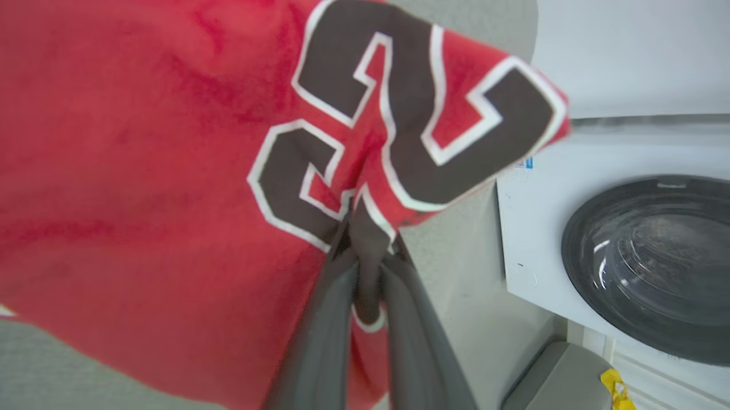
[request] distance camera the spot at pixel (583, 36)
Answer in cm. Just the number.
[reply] 52.7
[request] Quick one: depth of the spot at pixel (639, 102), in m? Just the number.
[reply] 0.613
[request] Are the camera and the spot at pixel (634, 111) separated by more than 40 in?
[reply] No
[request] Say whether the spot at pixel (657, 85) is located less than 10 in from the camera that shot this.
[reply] No
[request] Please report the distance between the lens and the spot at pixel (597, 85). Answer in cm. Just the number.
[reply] 62.2
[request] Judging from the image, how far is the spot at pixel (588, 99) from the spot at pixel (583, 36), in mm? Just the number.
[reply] 209
